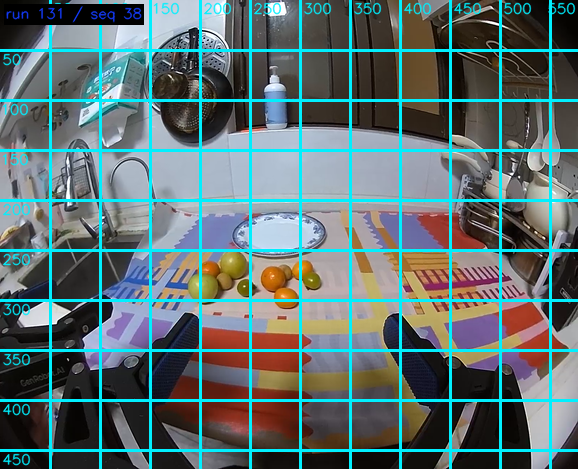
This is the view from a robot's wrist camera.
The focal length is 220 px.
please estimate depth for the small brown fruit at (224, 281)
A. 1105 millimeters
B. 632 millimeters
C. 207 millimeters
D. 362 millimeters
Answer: D
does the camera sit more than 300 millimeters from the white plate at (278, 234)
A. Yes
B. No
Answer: A
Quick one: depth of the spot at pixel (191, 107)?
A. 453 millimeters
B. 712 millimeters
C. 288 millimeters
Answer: A
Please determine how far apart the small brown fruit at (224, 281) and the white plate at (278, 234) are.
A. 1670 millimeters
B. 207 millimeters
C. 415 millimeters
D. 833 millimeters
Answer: B
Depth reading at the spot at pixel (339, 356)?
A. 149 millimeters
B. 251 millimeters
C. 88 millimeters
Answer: B
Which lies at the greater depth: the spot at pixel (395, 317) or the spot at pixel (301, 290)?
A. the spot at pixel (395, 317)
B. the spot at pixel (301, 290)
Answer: B
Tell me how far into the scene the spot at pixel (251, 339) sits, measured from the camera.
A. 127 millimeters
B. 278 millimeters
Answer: B
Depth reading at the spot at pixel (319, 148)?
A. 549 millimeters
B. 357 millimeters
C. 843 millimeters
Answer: A
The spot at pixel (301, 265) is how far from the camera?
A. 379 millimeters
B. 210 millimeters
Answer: A
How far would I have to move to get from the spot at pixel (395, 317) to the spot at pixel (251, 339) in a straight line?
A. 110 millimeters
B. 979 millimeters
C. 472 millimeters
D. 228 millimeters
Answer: D
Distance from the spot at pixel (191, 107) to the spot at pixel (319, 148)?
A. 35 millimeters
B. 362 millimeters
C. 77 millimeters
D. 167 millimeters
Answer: B
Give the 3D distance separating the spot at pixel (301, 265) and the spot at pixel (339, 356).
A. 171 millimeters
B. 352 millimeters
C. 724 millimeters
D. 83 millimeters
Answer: A
